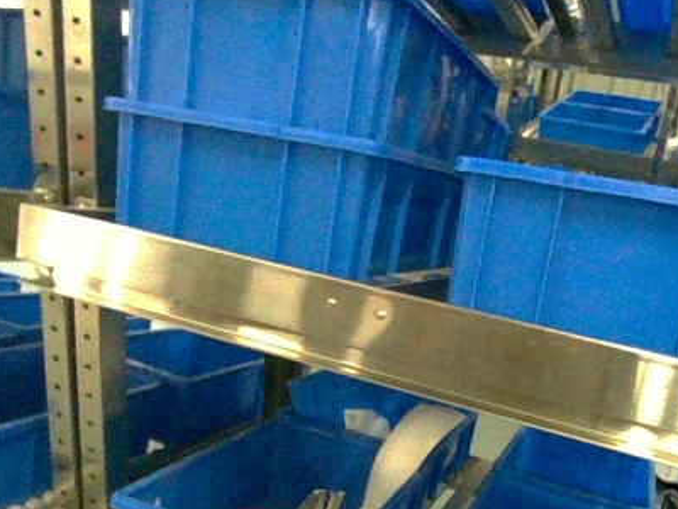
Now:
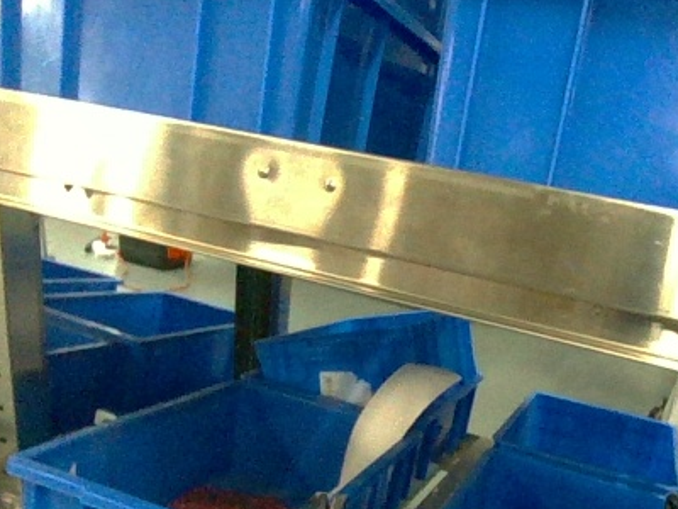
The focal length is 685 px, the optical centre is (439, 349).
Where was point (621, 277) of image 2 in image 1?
[584, 388]
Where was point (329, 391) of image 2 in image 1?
[353, 425]
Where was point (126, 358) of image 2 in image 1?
[173, 395]
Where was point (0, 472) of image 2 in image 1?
[88, 502]
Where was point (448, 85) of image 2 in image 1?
[465, 248]
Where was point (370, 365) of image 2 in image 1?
[388, 404]
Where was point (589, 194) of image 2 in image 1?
[563, 332]
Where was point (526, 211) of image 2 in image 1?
[519, 341]
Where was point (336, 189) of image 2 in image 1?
[385, 318]
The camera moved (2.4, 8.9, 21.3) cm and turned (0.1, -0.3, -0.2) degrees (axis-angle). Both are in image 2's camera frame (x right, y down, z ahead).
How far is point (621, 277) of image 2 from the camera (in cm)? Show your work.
Same point in image 1: (584, 388)
Lens distortion: small
Without the rotation = (584, 388) rotated by (-0.1, 0.3, 0.2) degrees = (588, 390)
Shift in y = 390 - 277 = 113 px
Pixels from centre = 390 - 349 = 41 px
Depth = (focal length · move down - pixels from centre · move ahead) / shift = (685 · 8.9 - 41 · 21.3) / 113 = (6096.5 - 873.3) / 113 = 5223.2 / 113 = 46.2 cm
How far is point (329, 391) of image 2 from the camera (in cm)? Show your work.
Same point in image 1: (353, 425)
Lens distortion: small
Without the rotation = (353, 425) rotated by (-0.1, 0.3, 0.2) degrees = (356, 426)
Shift in y = 426 - 391 = 35 px
Pixels from centre = 426 - 349 = 77 px
Depth = (focal length · move down - pixels from centre · move ahead) / shift = (685 · 8.9 - 77 · 21.3) / 35 = (6096.5 - 1640.1) / 35 = 4456.4 / 35 = 127.3 cm
